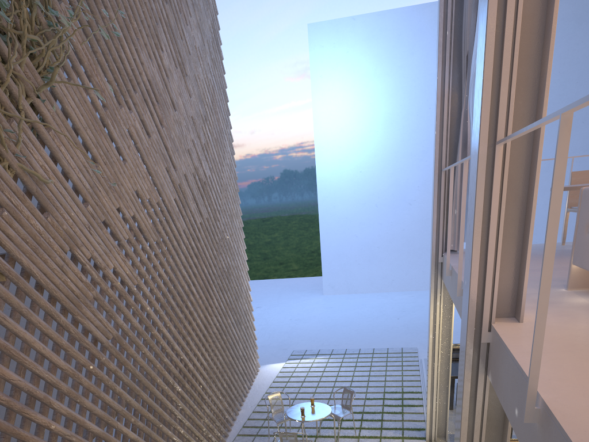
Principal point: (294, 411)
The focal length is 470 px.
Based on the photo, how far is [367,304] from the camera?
27.6 ft

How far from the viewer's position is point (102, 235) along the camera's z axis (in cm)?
207

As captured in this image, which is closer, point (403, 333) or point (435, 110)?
point (435, 110)

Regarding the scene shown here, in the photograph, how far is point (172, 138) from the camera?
2992 millimetres

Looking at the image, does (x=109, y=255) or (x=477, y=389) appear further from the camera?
(x=109, y=255)

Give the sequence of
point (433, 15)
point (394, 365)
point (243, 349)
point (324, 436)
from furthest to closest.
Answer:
point (433, 15), point (394, 365), point (243, 349), point (324, 436)

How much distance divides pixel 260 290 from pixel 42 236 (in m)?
9.30

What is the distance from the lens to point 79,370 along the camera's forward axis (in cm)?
196

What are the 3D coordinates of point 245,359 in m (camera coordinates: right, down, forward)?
(-0.51, -0.54, 4.93)

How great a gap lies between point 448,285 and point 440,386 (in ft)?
3.25

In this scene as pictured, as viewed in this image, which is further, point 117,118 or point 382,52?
point 382,52

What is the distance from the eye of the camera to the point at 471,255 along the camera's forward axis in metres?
1.37

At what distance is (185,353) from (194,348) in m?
0.09

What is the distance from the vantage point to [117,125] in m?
2.26

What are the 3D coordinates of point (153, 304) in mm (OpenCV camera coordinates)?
(-775, -591, 2609)

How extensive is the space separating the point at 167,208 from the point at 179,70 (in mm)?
1077

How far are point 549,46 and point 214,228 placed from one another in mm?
3135

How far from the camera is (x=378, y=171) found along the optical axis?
8475 millimetres

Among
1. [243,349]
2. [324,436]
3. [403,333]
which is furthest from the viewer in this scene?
[403,333]

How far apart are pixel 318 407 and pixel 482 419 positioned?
210 cm

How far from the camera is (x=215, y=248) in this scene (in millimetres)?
3934

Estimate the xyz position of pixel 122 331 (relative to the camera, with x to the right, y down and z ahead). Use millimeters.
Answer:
(-823, -384, 2268)

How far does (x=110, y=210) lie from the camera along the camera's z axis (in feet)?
7.04
